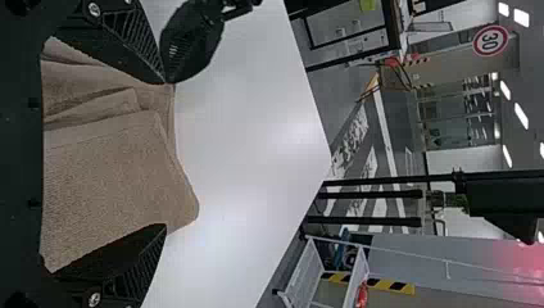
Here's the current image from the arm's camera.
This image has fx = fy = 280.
[request] Please determine whether the spot at x=408, y=261 is closer to the camera than the spot at x=295, y=175. Answer in JSON.
[reply] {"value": false}
[request] For my depth test, please say which of the spot at x=521, y=239 and the spot at x=90, y=86 is the farther object. Answer in JSON.
[reply] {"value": "spot at x=521, y=239"}
[request] What's the camera depth reading for the spot at x=485, y=99 in cm? Answer in JSON.
[reply] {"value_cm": 671.9}
[request] What is the distance between the spot at x=521, y=239 and the spot at x=295, y=175, measured point to point in cm? Answer in JSON.
[reply] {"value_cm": 179.8}
[request] At what distance from the camera does the spot at x=66, y=207 appear in cm? Answer in JSON.
[reply] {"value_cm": 23.0}
